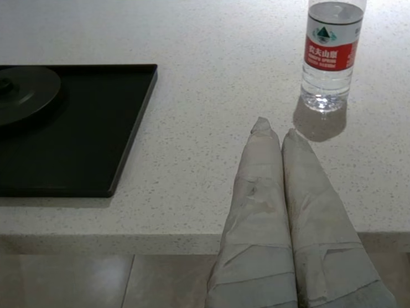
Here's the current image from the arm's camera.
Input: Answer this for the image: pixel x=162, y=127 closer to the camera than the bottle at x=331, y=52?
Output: No.
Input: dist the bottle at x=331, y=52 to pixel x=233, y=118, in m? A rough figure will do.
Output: About 0.14 m.
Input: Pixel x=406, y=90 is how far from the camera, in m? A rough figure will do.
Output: Somewhere near 0.46 m.
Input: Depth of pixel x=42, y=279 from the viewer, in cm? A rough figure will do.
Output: I'd say 124 cm.
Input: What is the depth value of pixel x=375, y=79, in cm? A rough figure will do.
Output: About 48 cm.
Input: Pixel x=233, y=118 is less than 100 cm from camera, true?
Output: Yes.
